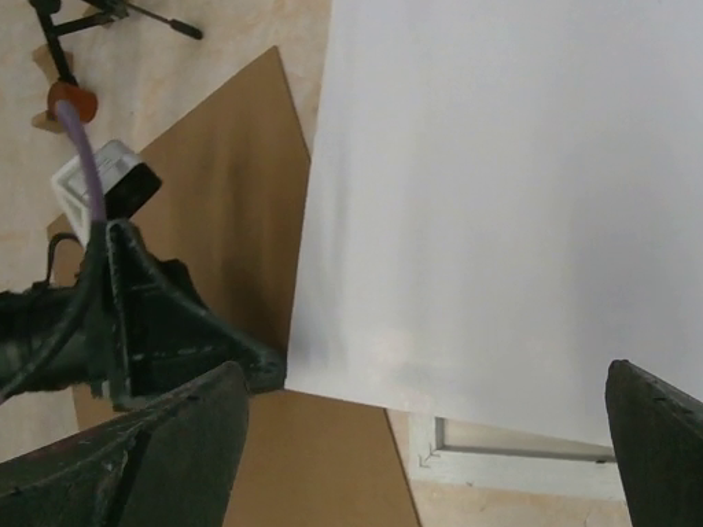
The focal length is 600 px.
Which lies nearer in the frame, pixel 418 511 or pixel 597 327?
pixel 597 327

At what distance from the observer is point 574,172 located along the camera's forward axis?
0.31 meters

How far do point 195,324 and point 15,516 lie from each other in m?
0.27

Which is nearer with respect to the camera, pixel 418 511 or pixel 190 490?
pixel 190 490

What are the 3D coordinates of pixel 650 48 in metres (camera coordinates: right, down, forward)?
(0.156, -0.113, 0.294)

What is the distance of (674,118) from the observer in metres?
0.28

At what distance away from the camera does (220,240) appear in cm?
46.7

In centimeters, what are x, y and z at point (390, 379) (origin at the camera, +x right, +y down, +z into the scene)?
(2.3, 6.6, 33.4)

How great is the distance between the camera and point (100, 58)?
59.6 centimetres

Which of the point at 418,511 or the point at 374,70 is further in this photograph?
the point at 374,70

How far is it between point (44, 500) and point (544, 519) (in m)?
0.28

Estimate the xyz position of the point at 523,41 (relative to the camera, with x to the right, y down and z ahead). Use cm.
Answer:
(10.0, -12.9, 33.8)

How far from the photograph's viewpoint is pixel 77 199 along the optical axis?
374 mm

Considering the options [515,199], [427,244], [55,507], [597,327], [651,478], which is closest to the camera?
[55,507]

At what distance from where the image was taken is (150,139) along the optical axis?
0.54 meters

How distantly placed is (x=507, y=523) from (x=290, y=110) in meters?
0.31

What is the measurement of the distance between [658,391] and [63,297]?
0.33 m

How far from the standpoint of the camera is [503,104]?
0.34 metres

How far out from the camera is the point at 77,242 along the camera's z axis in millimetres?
581

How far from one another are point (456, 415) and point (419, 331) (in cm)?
5.3

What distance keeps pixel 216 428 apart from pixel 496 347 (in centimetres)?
22.2

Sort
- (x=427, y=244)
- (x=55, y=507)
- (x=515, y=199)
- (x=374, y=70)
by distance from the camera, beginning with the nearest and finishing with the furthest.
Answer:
1. (x=55, y=507)
2. (x=515, y=199)
3. (x=427, y=244)
4. (x=374, y=70)

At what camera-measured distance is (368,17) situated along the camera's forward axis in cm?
40.8
